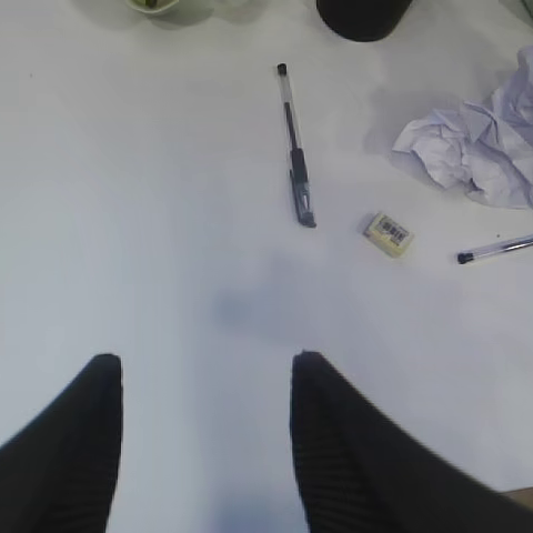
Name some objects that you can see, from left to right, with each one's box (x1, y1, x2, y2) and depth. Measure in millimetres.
- clear black pen: [278, 63, 316, 228], 437 mm
- small beige eraser: [364, 212, 414, 258], 423 mm

